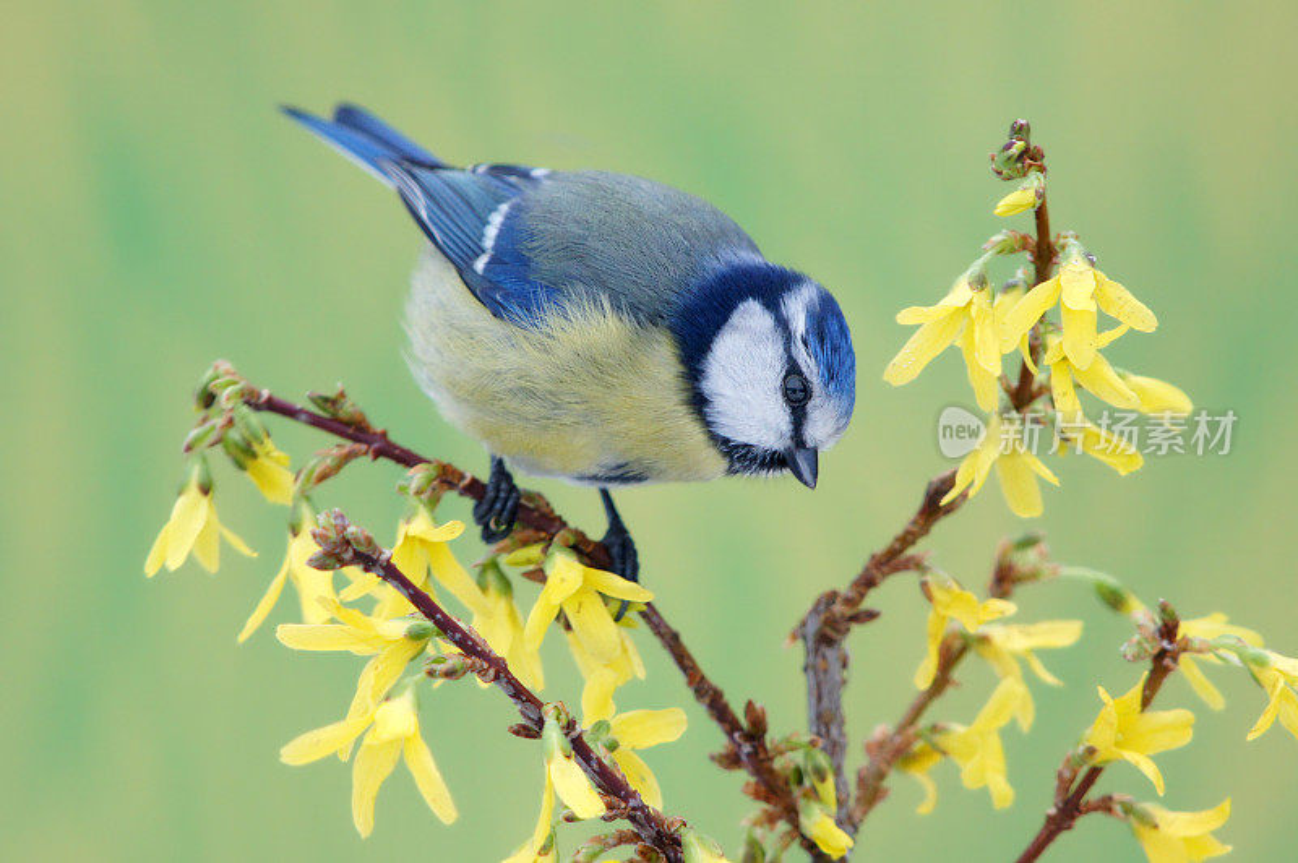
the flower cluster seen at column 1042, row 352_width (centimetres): 5.2
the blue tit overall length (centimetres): 12.7
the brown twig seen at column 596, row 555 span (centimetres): 11.1
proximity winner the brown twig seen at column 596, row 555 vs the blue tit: brown twig
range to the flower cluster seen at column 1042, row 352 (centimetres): 28.4
